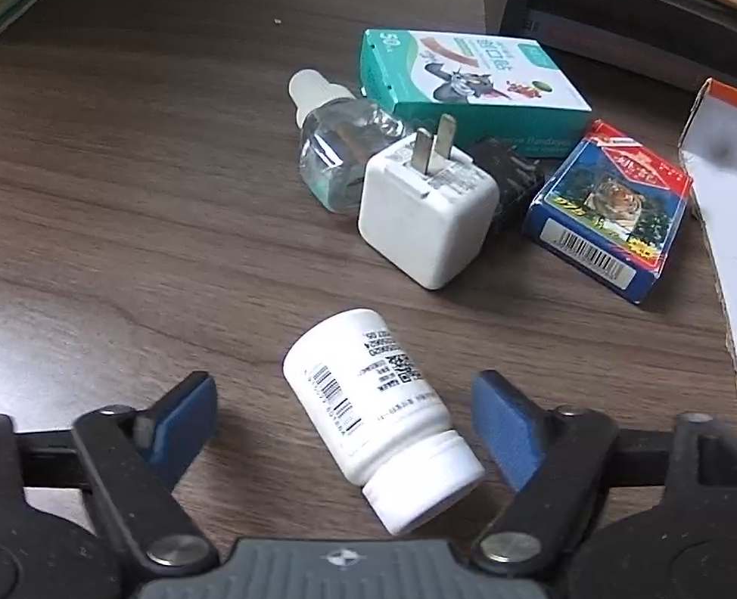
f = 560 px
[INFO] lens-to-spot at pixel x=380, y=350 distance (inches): 5.8
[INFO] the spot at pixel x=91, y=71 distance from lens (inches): 10.5
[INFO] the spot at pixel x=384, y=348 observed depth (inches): 5.9
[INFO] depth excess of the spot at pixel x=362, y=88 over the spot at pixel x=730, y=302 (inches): 2.1
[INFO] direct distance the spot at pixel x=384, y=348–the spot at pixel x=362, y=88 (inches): 6.7
